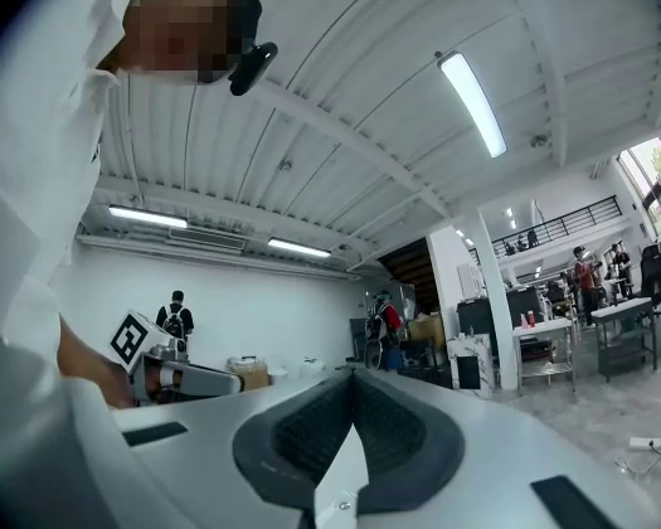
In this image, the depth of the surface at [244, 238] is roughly 129.3 inches.
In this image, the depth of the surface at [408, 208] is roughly 115.8 inches.
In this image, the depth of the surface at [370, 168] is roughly 85.2 inches.
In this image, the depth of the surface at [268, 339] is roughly 148.0 inches.
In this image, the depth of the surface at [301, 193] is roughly 101.2 inches.
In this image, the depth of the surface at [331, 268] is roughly 194.3 inches.
